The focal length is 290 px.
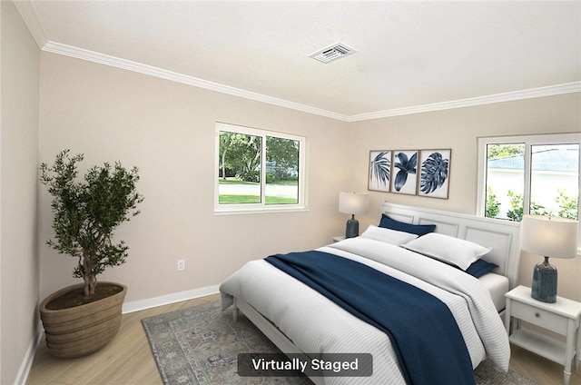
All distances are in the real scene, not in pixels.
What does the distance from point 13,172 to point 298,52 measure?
6.95 feet

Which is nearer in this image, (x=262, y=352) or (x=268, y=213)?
(x=262, y=352)

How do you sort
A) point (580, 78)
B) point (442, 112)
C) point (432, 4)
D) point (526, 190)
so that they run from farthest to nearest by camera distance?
1. point (442, 112)
2. point (526, 190)
3. point (580, 78)
4. point (432, 4)

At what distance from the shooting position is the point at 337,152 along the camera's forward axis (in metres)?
4.64

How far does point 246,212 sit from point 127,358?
1917mm

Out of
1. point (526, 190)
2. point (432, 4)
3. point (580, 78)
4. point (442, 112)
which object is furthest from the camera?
point (442, 112)

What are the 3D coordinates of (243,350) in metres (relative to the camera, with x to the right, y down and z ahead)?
(-0.39, 1.30, 2.38)

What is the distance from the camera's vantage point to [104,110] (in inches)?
106

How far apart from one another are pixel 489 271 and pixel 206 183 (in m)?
3.15

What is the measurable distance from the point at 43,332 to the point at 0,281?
1305 millimetres

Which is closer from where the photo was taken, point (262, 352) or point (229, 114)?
point (262, 352)

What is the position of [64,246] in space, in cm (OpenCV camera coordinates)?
(-170, 40, 216)

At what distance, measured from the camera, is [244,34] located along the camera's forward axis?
6.85ft

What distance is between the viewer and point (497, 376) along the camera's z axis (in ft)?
7.12

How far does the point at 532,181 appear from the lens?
3.04 metres

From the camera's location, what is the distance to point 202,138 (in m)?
3.29

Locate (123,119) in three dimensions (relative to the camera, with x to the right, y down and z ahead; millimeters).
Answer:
(-1624, -709, 2795)

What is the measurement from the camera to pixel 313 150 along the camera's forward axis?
4348mm

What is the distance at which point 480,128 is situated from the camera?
11.0 feet

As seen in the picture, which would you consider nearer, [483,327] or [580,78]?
[483,327]

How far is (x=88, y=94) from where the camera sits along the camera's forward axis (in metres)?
2.62

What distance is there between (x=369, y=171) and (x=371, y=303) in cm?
284

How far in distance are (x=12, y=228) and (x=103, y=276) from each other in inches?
46.4
